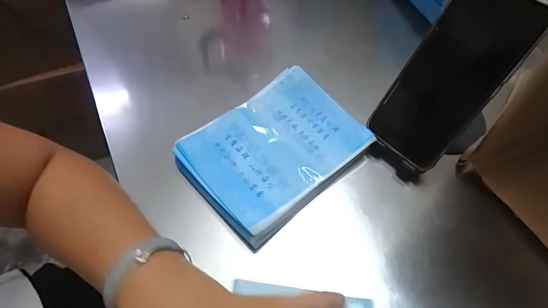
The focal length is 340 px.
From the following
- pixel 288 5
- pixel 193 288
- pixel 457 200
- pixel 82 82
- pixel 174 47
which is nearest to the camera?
pixel 193 288

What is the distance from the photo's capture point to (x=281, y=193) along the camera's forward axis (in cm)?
30.9

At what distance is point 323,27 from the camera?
65.4 centimetres

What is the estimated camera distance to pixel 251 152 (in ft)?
1.10

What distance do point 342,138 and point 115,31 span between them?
77.5 cm

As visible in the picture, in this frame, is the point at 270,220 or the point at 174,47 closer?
the point at 270,220

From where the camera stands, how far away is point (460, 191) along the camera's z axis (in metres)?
0.33

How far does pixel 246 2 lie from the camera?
0.57m

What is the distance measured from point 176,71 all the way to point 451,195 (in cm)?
76.8

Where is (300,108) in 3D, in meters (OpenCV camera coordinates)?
(0.028, -0.049, 0.363)

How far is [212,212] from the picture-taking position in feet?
4.20

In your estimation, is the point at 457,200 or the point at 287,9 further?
the point at 287,9

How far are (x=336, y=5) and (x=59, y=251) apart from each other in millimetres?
580

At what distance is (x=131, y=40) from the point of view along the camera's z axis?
869 millimetres

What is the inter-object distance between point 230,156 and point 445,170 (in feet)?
0.73

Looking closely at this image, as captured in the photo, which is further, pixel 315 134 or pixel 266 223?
pixel 315 134

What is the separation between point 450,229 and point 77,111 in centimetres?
115.8

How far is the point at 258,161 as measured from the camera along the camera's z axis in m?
0.33

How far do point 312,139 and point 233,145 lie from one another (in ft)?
0.26

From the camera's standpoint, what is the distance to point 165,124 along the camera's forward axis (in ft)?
3.57

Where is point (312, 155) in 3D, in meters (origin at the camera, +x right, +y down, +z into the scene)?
(0.038, 0.001, 0.335)

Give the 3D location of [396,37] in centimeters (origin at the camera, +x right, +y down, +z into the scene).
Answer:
(22.7, -21.6, 62.0)

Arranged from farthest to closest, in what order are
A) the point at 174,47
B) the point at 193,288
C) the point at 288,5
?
the point at 174,47
the point at 288,5
the point at 193,288
